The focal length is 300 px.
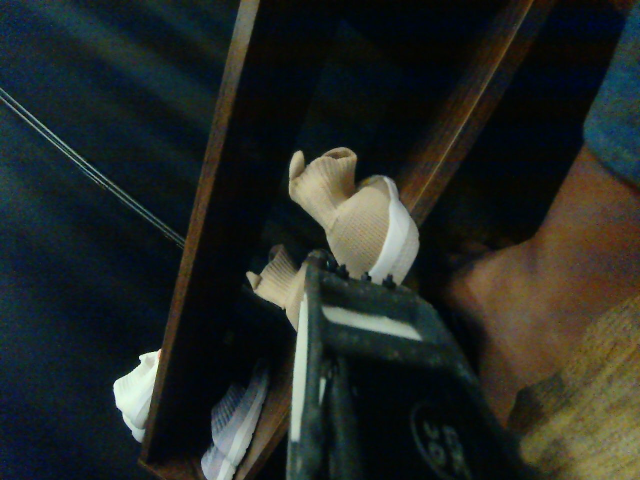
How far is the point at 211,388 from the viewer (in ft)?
1.247
